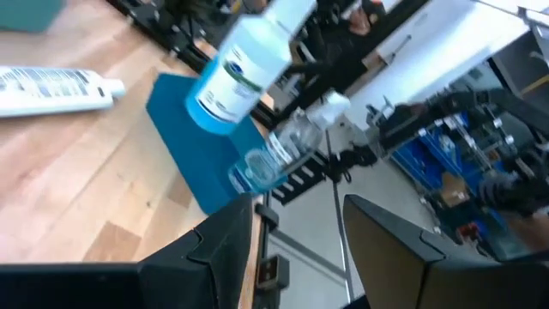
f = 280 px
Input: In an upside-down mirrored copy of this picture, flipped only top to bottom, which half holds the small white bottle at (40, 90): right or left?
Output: left
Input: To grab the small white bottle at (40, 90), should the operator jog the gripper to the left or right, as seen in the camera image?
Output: left
